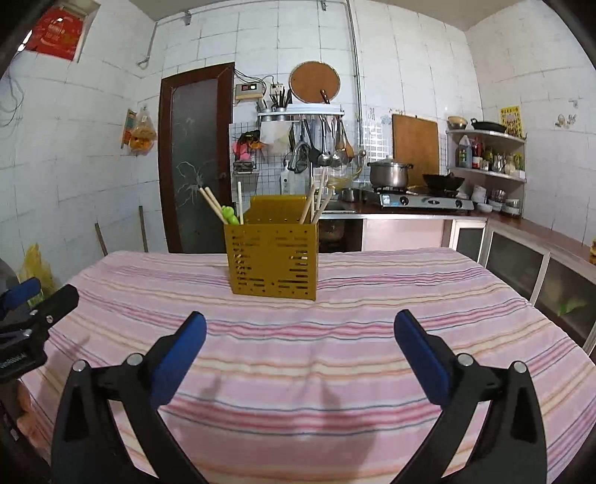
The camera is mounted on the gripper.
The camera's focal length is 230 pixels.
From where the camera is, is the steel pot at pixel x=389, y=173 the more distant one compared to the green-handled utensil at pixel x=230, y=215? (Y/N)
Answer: Y
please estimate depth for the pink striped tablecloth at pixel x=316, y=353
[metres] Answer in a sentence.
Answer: The camera is separated from the pink striped tablecloth at pixel x=316, y=353 by 0.254 m.
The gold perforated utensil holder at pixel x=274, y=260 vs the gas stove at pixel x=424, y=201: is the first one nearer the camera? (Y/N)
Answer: Y
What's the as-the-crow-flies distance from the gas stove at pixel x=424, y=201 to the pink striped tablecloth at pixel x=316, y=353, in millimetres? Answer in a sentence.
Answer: Between the gas stove at pixel x=424, y=201 and the pink striped tablecloth at pixel x=316, y=353, the distance is 1220 mm.
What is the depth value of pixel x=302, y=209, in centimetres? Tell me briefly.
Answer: The depth of pixel x=302, y=209 is 41.7 cm.
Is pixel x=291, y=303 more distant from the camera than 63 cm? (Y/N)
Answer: N
